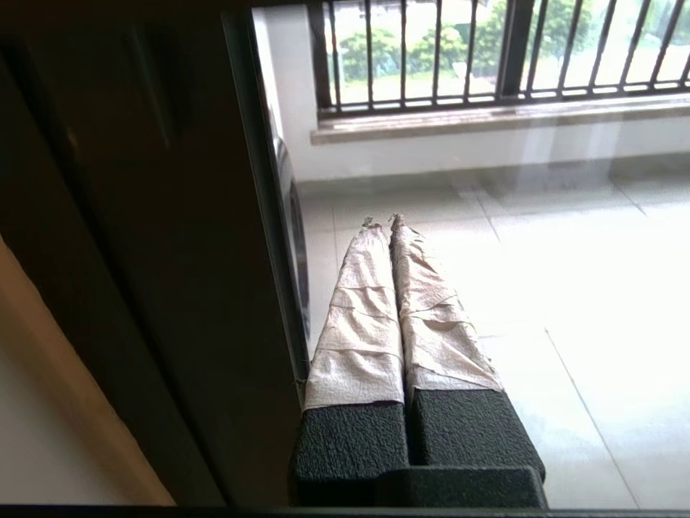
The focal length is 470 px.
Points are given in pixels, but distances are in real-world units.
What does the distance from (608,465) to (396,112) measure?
164.3cm

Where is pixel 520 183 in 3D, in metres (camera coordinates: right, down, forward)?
(0.795, -0.343, 2.160)

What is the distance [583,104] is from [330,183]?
47.14 inches

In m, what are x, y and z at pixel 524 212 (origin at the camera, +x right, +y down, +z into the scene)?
(0.759, -0.199, 2.011)

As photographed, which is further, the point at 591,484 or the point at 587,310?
the point at 587,310

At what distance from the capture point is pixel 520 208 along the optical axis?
2.03 metres

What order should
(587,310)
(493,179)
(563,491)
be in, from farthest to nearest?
(493,179)
(587,310)
(563,491)

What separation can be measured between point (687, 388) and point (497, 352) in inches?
20.71

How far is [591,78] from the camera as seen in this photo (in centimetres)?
214.0

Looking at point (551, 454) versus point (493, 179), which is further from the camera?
point (493, 179)

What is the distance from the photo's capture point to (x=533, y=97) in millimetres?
2184

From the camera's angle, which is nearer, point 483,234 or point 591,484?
point 591,484

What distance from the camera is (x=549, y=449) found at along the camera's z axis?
3.979 ft

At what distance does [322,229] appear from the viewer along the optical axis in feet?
6.60

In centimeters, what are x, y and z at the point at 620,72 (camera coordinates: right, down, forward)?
(123.7, -83.9, 212.2)

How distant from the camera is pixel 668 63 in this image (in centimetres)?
210.4

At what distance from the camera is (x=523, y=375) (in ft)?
4.61

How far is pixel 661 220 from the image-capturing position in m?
1.93

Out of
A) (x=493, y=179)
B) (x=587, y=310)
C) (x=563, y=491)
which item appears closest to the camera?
(x=563, y=491)

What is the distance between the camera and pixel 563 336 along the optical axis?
151.1 centimetres

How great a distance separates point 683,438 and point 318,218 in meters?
1.46

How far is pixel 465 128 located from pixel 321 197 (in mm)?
705

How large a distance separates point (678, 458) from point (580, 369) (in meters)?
0.32
